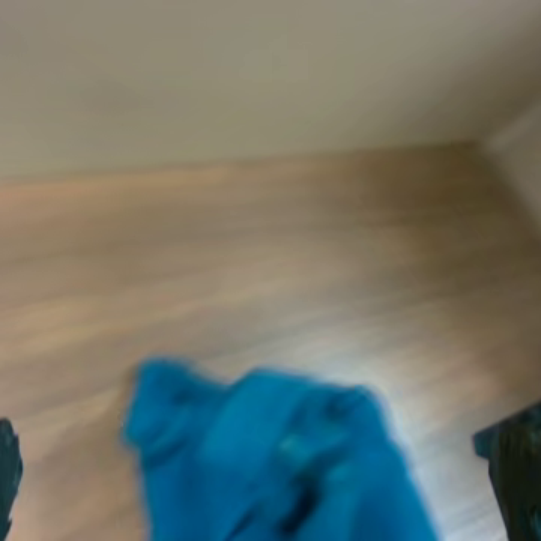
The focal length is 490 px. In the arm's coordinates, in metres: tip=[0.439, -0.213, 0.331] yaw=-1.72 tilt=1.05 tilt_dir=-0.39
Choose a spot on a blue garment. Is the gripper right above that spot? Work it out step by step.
Blue garment: pixel (274, 465)
Spot straight below the gripper: (86, 531)
Error right in the picture ≈ 0.136 m
Error up in the picture ≈ 0.050 m
Picture right, in the arm's axes = (cos(yaw), sin(yaw)) = (cos(-1.72), sin(-1.72)) = (-0.149, -0.989)
Picture up, in the arm's axes = (-sin(yaw), cos(yaw)) = (0.989, -0.149)
Move = error right × picture right + error up × picture up = 0.136 × (-0.149, -0.989) + 0.050 × (0.989, -0.149) = (0.029, -0.142) m
New position = tip + move = (0.439, -0.213) + (0.029, -0.142) = (0.468, -0.355) m
Distance to move = √(0.029² + (-0.142)²) = 0.145 m
Lined up (within 0.02 m)? 0.145 ≥ 0.02, so no
